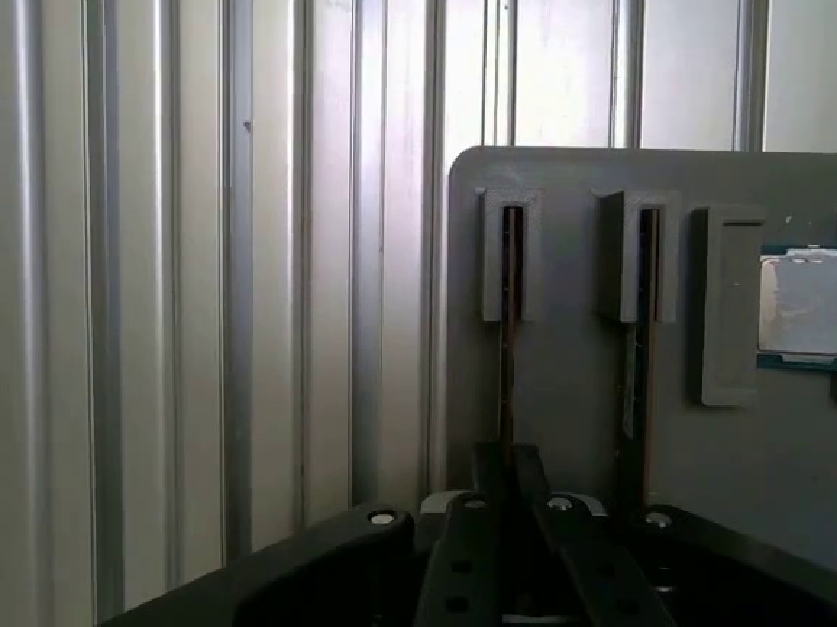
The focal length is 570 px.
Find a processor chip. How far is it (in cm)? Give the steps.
Pixel: (818, 290)
Opposite edges: (818, 368), (822, 246)
Size in pixels = sqrt((822 - 818)^2 + (368 - 246)^2) = 122 px
Physical size: about 3.6 cm
Distance = focal length * physical size / size in pixels = 570 * 3.6 / 122 = 16.8 cm
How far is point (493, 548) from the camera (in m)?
0.10
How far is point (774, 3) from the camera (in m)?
0.17
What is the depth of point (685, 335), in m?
0.17
